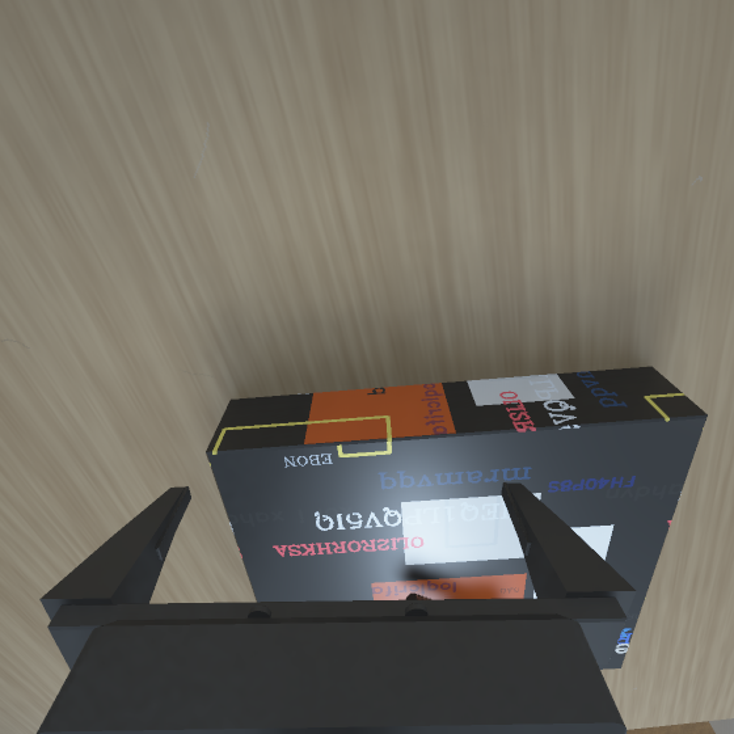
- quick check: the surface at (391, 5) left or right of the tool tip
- Right.
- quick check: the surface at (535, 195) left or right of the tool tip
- Right.
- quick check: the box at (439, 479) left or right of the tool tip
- Right.
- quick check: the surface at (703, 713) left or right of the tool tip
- Right.
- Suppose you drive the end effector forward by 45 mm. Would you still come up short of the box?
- No.
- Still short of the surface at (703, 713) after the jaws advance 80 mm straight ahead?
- No.
